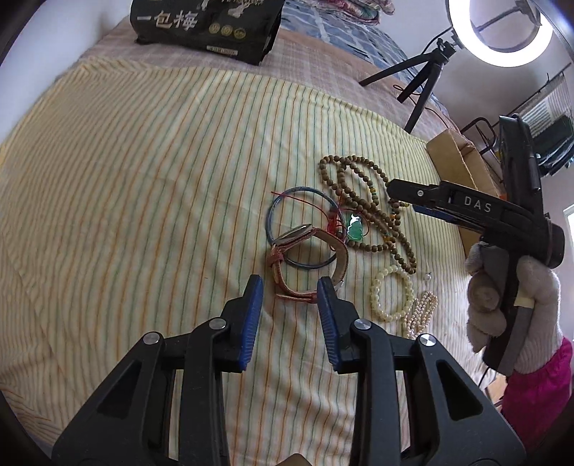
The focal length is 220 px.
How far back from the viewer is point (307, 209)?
193 millimetres

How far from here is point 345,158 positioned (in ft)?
0.752

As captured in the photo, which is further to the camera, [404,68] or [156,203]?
[404,68]

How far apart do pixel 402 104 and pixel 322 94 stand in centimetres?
25.5

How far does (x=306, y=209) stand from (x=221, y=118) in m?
0.122

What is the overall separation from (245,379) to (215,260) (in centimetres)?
9.1

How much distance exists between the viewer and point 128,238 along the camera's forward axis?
129mm

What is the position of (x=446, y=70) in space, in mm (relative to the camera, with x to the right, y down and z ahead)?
(1292, -1273, 1099)

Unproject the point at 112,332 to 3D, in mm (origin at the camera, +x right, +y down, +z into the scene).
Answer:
(-121, 73, 104)

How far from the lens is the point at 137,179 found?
0.470 ft

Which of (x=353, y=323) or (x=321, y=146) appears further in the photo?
(x=321, y=146)

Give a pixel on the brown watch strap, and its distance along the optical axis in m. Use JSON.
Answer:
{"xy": [341, 260], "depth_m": 0.172}

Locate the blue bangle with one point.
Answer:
[269, 216]

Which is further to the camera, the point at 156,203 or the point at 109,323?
the point at 156,203

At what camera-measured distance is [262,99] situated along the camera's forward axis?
0.220 m

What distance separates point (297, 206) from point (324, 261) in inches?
2.07

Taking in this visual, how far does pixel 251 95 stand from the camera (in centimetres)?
21.7

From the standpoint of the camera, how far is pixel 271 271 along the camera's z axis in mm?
161

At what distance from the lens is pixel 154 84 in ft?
0.575
